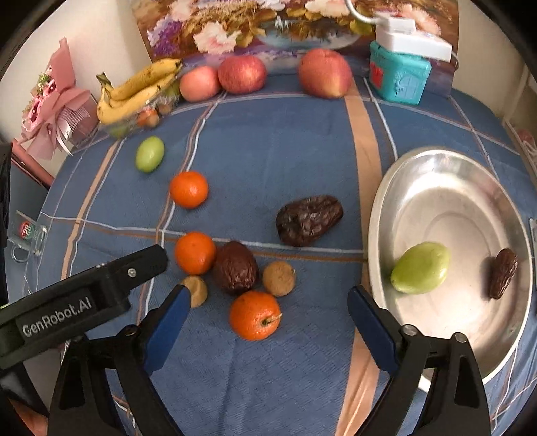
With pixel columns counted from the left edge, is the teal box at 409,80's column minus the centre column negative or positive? Positive.
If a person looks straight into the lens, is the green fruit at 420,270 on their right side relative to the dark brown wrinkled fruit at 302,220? No.
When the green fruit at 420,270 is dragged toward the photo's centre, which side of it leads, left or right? Left.
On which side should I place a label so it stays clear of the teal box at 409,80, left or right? Left.
